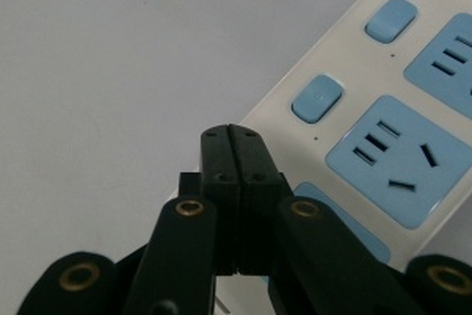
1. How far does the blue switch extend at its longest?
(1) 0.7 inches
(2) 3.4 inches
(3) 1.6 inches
1
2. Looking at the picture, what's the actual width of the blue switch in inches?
0.5 inches.
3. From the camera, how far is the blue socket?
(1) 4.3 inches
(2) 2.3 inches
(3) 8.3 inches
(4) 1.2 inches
1
